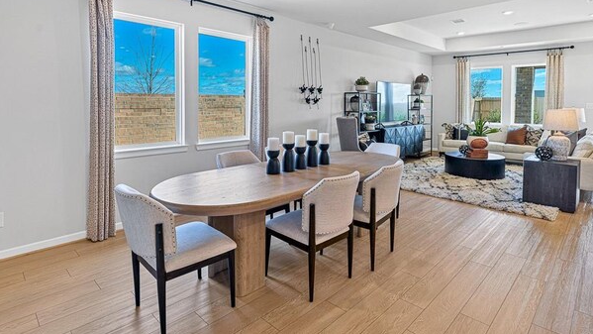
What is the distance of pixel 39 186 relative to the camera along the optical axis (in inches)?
127

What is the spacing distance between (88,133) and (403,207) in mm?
3646

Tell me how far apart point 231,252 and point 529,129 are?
7.58m

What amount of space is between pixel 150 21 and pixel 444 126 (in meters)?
6.88

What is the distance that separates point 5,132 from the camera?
3.01 m

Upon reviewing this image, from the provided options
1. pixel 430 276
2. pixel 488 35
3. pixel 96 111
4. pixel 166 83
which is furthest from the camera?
pixel 488 35

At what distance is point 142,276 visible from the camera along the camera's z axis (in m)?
2.81

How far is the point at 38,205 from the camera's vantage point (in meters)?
3.25

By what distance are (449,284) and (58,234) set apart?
3.42 meters

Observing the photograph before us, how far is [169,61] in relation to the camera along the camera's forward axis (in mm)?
4144

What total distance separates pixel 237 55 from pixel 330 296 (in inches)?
137

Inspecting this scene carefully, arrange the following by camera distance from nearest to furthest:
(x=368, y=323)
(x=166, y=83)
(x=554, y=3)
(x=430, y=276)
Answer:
(x=368, y=323)
(x=430, y=276)
(x=166, y=83)
(x=554, y=3)

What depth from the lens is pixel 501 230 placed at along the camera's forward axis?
12.6 ft

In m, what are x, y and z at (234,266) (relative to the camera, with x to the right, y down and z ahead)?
(-0.40, 0.63, 2.31)

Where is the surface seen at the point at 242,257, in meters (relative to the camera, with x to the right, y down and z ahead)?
(-0.37, 0.61, 2.46)

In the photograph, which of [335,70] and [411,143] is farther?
[411,143]

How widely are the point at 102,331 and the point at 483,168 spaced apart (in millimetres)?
5794

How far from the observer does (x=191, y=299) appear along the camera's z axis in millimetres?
2467

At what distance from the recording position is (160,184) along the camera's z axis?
254 cm

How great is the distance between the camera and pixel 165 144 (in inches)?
165

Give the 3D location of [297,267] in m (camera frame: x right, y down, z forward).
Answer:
(0.01, 0.81, 2.96)

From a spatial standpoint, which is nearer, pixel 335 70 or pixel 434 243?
pixel 434 243

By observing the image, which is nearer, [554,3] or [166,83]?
[166,83]
